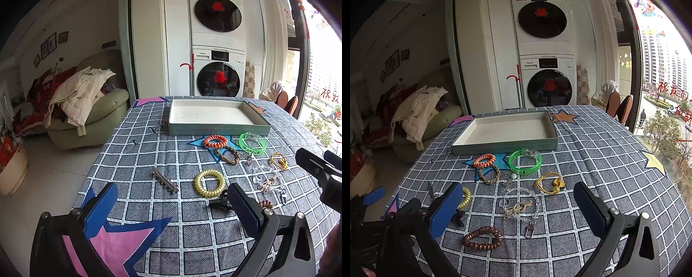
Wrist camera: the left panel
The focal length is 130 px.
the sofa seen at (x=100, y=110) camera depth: 884 millimeters
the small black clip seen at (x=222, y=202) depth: 171 millimeters
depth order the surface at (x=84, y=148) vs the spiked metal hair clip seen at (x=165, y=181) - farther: The surface at (x=84, y=148)
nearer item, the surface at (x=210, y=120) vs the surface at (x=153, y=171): The surface at (x=153, y=171)
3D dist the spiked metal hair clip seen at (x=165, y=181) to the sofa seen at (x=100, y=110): 925 millimeters
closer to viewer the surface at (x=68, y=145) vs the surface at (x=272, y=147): The surface at (x=272, y=147)
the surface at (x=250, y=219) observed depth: 63 millimeters
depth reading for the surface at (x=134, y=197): 199 millimeters
